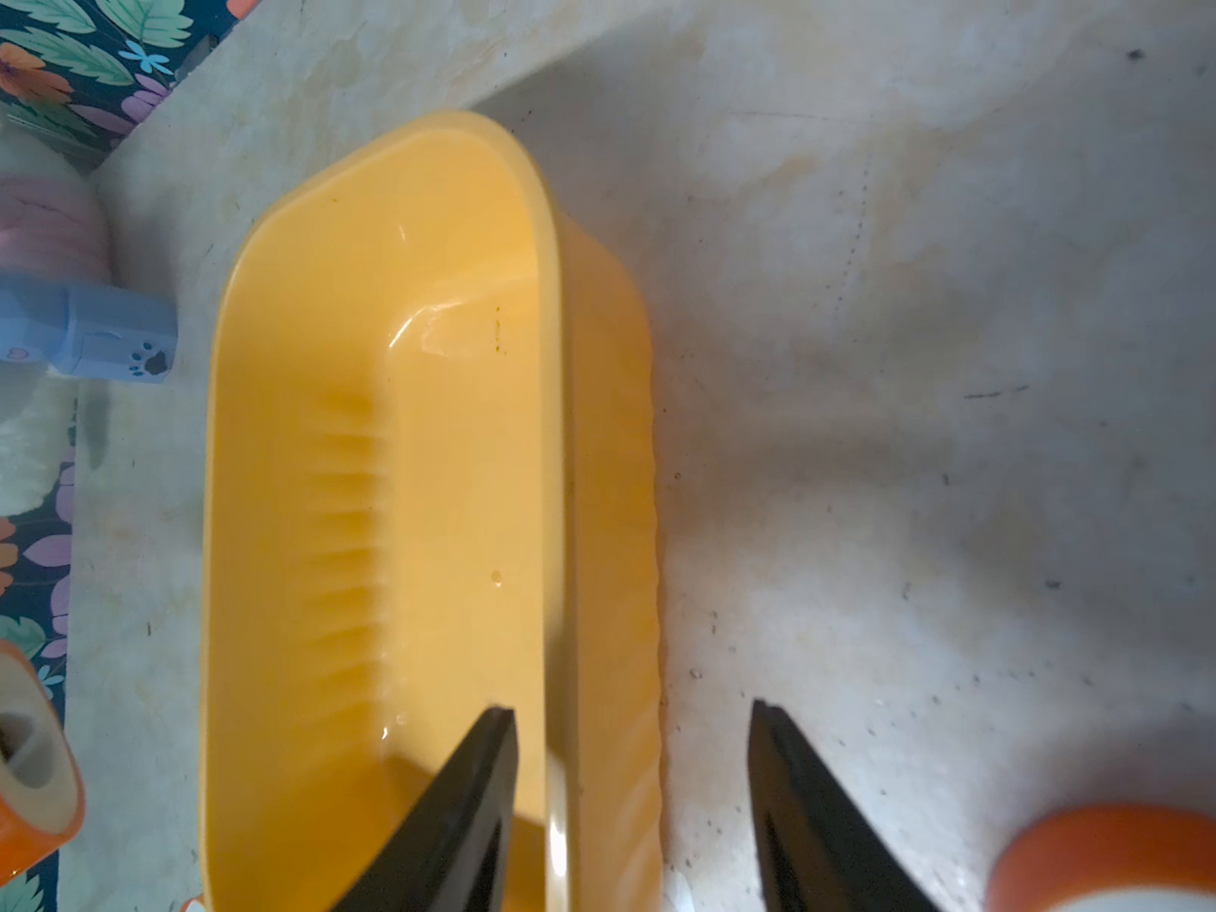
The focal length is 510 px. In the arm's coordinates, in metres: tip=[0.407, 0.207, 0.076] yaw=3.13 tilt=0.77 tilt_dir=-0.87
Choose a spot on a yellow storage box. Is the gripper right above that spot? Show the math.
Yellow storage box: at (429, 527)
Where the gripper would land: (731, 650)
Offset right in the picture ≈ -0.124 m
Offset up in the picture ≈ 0.030 m
Picture right, in the arm's axes = (cos(yaw), sin(yaw)) = (cos(3.13), sin(3.13)) = (-1.000, 0.012)
Picture up, in the arm's axes = (-sin(yaw), cos(yaw)) = (-0.012, -1.000)
Move = offset right × picture right + offset up × picture up = -0.124 × (-1.000, 0.012) + 0.030 × (-0.012, -1.000) = (0.124, -0.031) m
New position = tip + move = (0.407, 0.207) + (0.124, -0.031) = (0.531, 0.176) m
Distance to move = √(0.124² + (-0.031)²) = 0.128 m
Lined up (within 0.02 m)? 0.128 ≥ 0.02, so no
